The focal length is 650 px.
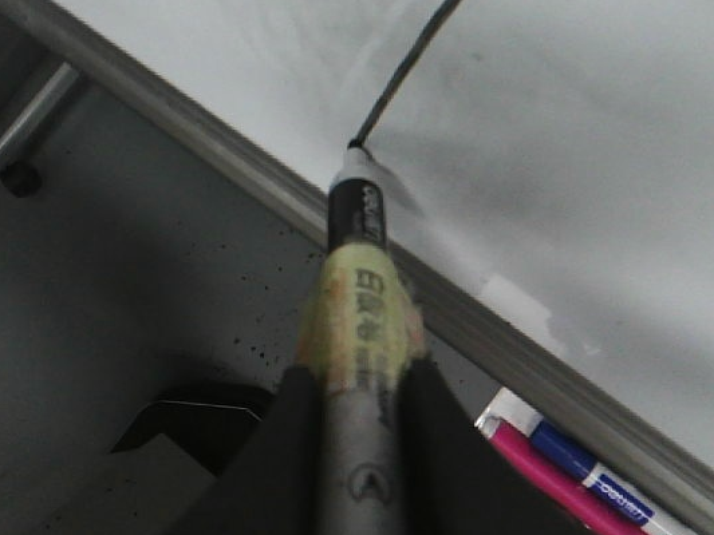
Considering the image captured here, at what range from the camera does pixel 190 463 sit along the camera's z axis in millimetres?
858

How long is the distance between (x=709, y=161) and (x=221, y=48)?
5.50 inches

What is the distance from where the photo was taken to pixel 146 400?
110.9cm

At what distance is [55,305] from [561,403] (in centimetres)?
113.5

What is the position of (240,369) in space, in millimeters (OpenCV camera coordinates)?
(-192, 168, 1089)

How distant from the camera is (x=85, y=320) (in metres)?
1.151

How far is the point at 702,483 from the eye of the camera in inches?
7.11

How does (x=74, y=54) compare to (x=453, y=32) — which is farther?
(x=74, y=54)

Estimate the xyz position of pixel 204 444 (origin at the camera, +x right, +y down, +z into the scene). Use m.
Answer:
(-0.210, 0.243, 0.917)

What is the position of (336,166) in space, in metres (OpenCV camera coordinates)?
(-0.006, -0.031, 0.199)

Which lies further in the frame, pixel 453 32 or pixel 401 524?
pixel 453 32

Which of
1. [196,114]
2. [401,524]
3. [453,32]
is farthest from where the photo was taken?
[196,114]

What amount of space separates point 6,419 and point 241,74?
1144mm

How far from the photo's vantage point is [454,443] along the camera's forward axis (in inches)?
3.43

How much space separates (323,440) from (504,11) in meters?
0.099

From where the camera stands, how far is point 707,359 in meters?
0.160

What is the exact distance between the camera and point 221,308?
1112mm

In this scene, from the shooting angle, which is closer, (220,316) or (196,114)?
(196,114)

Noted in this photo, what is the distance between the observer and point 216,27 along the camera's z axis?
0.197m

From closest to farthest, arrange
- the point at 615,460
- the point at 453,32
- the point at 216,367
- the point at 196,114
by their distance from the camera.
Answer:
the point at 453,32 < the point at 615,460 < the point at 196,114 < the point at 216,367

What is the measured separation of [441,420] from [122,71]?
194mm

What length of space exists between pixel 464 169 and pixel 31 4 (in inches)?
7.19

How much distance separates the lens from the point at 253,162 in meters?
0.219
